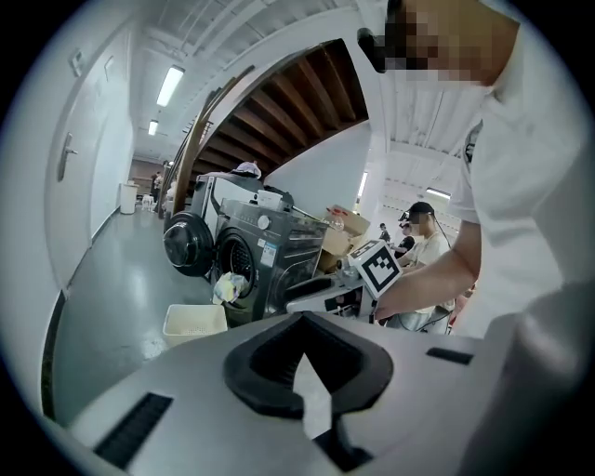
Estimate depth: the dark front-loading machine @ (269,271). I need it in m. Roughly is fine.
Roughly 0.65 m from the viewpoint.

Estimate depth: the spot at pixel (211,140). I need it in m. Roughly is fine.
Roughly 1.40 m from the viewpoint.

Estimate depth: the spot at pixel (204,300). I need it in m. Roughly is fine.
Roughly 1.01 m from the viewpoint.

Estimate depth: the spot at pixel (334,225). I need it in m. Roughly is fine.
Roughly 1.34 m from the viewpoint.

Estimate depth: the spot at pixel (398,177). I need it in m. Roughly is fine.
Roughly 2.83 m from the viewpoint.

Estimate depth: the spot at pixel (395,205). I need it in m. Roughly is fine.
Roughly 3.49 m from the viewpoint.

